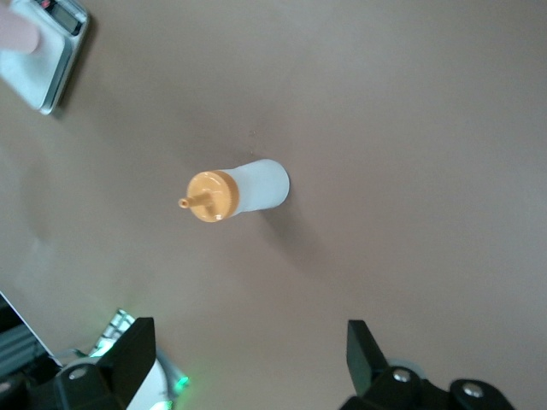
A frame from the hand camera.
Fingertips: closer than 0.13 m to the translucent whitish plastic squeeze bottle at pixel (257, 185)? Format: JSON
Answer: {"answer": false}
